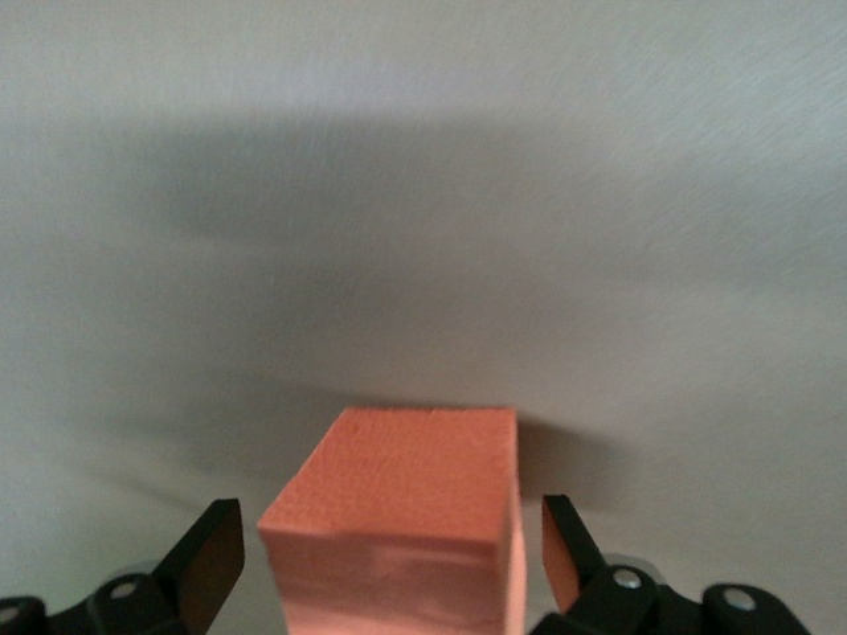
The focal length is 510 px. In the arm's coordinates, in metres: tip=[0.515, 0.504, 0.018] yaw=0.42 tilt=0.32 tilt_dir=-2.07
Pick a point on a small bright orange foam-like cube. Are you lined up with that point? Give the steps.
Small bright orange foam-like cube: at (399, 517)
Spot straight below the gripper: (393, 505)
Error right in the picture ≈ 0.012 m
Error up in the picture ≈ 0.021 m, after correcting for the viewing angle (in raw pixels, the point is below the landing spot)
Picture right, in the arm's axes = (cos(yaw), sin(yaw)) = (cos(0.42), sin(0.42)) = (0.913, 0.408)
Picture up, in the arm's axes = (-sin(yaw), cos(yaw)) = (-0.408, 0.913)
Move = error right · picture right + error up · picture up = 0.012 · (0.913, 0.408) + 0.021 · (-0.408, 0.913) = (0.002, 0.024) m
Target = tip + move = (0.515, 0.504) + (0.002, 0.024) = (0.517, 0.528) m
Length of the move = √(0.002² + 0.024²) = 0.024 m
Lined up (within 0.02 m)? 0.024 ≥ 0.02, so no
